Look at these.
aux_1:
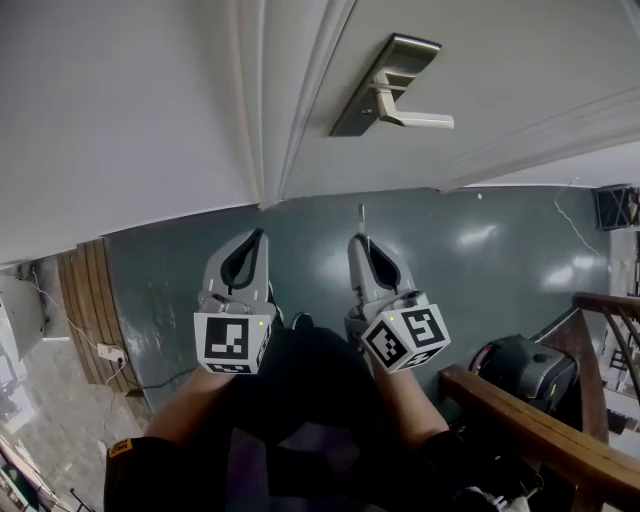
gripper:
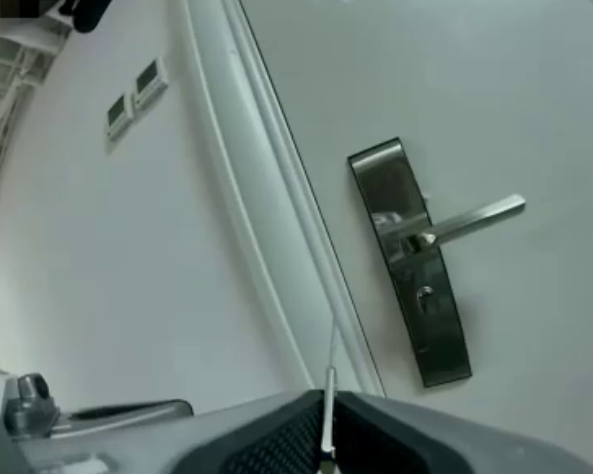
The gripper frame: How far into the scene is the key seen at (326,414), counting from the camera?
about 3.4 in
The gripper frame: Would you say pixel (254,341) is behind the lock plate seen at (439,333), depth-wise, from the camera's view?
yes
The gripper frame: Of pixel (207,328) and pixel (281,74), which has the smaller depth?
pixel (281,74)
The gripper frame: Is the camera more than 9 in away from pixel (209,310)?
yes
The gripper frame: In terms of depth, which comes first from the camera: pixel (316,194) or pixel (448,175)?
pixel (448,175)
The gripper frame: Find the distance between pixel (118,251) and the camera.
about 19.0 in
